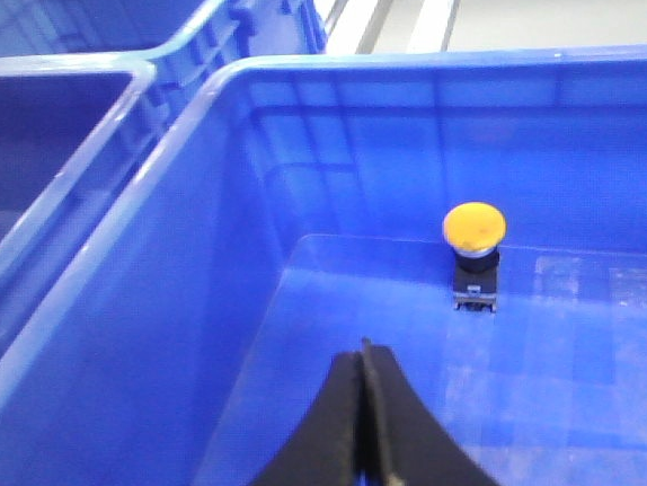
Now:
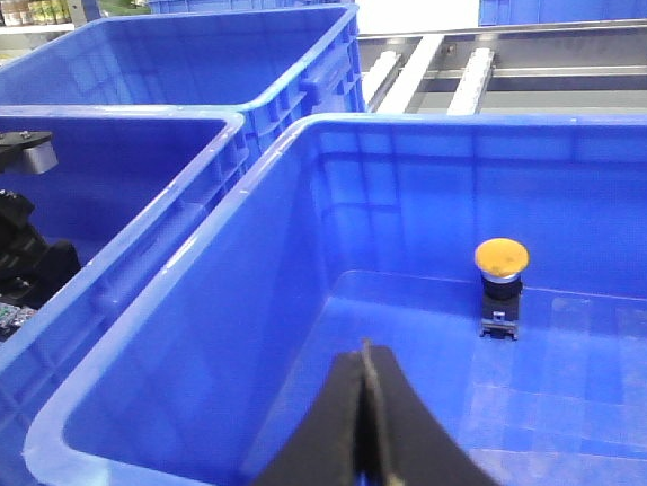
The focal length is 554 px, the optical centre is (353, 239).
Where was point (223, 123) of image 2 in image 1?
[130, 77]
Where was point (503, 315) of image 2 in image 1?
[478, 289]
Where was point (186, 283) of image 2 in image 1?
[77, 317]
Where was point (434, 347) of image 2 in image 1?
[404, 325]
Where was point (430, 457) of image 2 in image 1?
on the gripper
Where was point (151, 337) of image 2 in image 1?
[33, 399]
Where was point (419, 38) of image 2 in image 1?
out of view
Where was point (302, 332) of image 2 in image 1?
[255, 316]
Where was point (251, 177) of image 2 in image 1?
[161, 156]
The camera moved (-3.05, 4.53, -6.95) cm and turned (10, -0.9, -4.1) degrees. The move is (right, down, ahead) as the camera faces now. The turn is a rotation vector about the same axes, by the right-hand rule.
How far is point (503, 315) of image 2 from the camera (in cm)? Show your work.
In image 1: (478, 289)
Lens distortion: small
Without the rotation = (478, 289) rotated by (-10, 0.9, 4.1) degrees = (484, 399)
Parallax in y = 399 - 315 = 84 px
Pixels from centre = 399 - 239 = 160 px
Depth = (focal length * move down - pixels from centre * move ahead) / parallax = (554 * 4.53 - 160 * (-6.95)) / 84 = (2509.62 - (-1112)) / 84 = 3621.62 / 84 = 43.1 cm
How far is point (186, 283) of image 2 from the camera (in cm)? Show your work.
In image 1: (77, 317)
Lens distortion: small
Without the rotation = (77, 317) rotated by (-10, 0.9, 4.1) degrees = (69, 397)
Parallax in x = 69 - 186 = -117 px
Pixels from centre = 69 - 353 = -284 px
Depth = (focal length * move right - pixels from centre * move ahead) / parallax = (554 * (-3.05) - (-284) * (-6.95)) / (-117) = (-1689.7 - 1973.8) / (-117) = -3663.5 / (-117) = 31.3 cm
